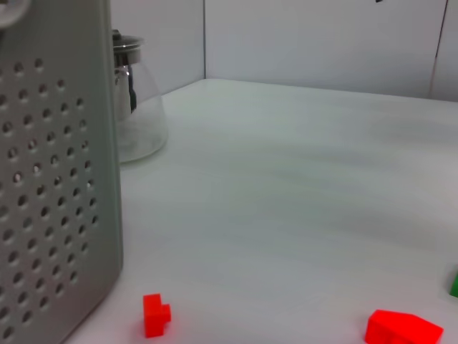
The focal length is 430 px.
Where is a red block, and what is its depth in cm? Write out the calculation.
Location: (388, 327)
Edges: (368, 327), (439, 327)
Size in pixels = 439 − 368 = 71 px
Actual size ≈ 3.4 cm
Distance from the camera = focal length × actual size / size in pixels = 430 × 3.4 / 71 = 20.6 cm
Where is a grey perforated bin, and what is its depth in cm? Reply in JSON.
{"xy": [61, 257], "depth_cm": 20.3}
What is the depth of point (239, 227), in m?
0.335
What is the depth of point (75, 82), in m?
0.194
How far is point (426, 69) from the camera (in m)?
0.704
